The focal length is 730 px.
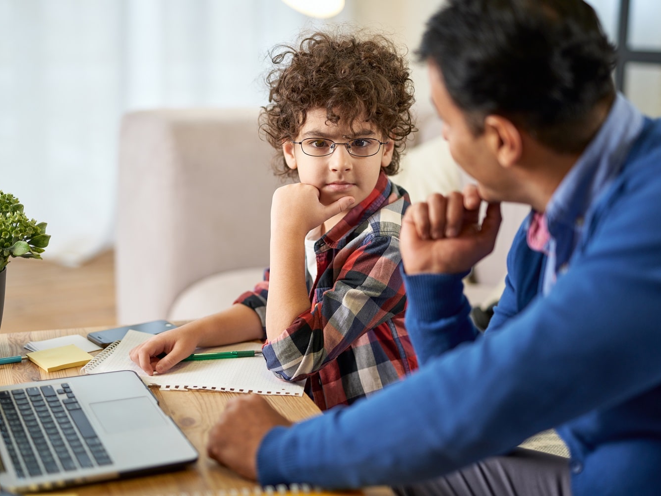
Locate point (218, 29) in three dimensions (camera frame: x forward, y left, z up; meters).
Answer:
(4.05, 0.61, 1.20)

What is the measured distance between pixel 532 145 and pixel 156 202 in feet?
5.86

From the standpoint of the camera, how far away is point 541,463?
0.95m

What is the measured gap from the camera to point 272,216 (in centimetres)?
120

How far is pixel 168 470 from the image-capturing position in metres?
0.76

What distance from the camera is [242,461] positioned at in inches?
29.4

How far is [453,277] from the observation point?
868 mm

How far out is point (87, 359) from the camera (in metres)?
1.09

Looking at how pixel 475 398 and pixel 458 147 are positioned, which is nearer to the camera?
pixel 475 398

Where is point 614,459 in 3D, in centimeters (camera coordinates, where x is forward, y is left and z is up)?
(74, -29, -21)

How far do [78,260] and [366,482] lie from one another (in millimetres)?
3406

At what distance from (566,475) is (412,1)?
139 inches

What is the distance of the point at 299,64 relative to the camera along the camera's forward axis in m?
1.34

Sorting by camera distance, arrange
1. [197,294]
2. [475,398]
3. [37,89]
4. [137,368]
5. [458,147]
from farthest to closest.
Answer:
[37,89], [197,294], [137,368], [458,147], [475,398]

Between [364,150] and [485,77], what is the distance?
22.5 inches

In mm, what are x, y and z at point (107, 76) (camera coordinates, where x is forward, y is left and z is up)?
(3844, 1165, 897)

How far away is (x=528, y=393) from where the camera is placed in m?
0.62

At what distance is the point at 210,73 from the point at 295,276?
3198mm

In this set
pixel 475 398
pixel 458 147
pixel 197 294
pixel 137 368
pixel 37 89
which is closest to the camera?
pixel 475 398

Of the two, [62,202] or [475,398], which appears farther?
[62,202]

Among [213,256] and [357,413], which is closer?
[357,413]

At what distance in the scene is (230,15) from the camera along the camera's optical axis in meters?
4.04

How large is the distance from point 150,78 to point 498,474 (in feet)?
11.3
